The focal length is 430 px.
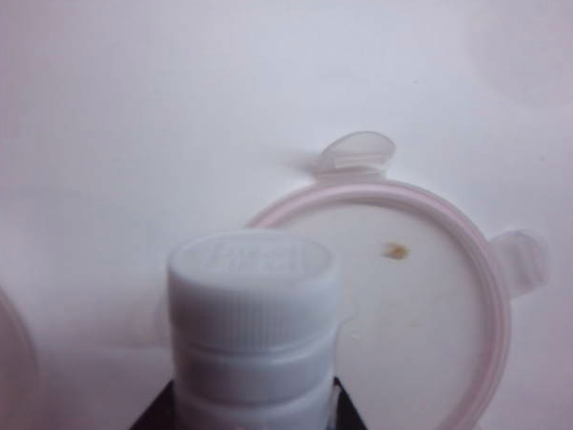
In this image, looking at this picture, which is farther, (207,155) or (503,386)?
(503,386)

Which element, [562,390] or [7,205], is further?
[562,390]

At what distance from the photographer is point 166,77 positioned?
0.190 meters

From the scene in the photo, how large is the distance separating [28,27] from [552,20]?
24.4 centimetres

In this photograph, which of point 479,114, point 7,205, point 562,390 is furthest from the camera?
point 562,390

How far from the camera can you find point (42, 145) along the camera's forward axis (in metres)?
0.185

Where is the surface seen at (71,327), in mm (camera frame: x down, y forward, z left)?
(50, 195, 96)

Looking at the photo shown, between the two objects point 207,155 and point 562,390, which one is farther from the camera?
point 562,390

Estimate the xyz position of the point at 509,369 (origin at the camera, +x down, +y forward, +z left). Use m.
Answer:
(0.083, 0.230, -0.120)

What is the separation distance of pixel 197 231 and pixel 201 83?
6.6 cm

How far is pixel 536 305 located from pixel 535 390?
0.048 meters

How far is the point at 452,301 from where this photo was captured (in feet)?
0.723

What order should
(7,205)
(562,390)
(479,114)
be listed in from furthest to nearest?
(562,390) > (479,114) > (7,205)

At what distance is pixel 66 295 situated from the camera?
0.193m

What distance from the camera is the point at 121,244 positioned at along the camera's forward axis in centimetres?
19.4

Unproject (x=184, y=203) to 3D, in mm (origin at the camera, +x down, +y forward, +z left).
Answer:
(-5, 196, 46)

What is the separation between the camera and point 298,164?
0.663 ft

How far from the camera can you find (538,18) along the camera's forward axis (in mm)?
212

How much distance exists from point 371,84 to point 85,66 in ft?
0.416

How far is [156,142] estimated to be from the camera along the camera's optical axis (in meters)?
0.192

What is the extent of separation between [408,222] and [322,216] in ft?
0.144

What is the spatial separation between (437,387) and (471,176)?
110 millimetres

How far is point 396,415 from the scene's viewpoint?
0.729 ft
